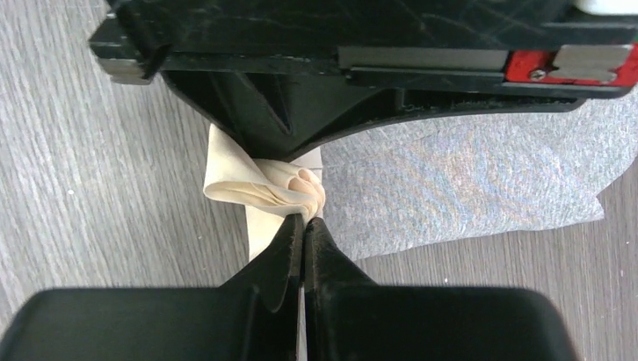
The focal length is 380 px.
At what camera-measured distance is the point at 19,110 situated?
0.14 m

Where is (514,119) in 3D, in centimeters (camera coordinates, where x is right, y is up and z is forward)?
(11.0, 3.5, 21.5)

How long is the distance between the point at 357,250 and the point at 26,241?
0.466 feet

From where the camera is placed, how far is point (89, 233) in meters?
0.15

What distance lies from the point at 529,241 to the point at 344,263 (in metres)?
0.19

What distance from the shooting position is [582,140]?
235 millimetres

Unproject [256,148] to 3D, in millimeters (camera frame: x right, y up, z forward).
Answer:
(-24, 12, 143)

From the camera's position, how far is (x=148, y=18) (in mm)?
65

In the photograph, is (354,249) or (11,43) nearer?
(11,43)

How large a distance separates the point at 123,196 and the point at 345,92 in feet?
0.34

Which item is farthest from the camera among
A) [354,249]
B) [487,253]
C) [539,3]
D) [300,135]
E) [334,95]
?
[487,253]

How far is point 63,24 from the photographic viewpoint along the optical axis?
0.14 metres

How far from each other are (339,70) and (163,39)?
0.03 m

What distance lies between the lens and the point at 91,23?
14.4 cm

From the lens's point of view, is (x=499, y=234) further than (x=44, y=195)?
Yes

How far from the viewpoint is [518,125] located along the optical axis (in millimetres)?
216

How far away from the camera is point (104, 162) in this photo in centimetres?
15.0

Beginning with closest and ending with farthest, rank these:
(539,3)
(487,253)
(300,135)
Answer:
1. (539,3)
2. (300,135)
3. (487,253)

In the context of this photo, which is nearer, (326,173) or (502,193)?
(326,173)

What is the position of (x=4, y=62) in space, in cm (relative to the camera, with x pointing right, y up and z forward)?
(-11.6, 4.3, 13.6)

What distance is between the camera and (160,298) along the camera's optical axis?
3.4cm

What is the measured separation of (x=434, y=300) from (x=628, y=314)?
331 mm

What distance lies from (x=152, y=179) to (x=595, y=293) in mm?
288
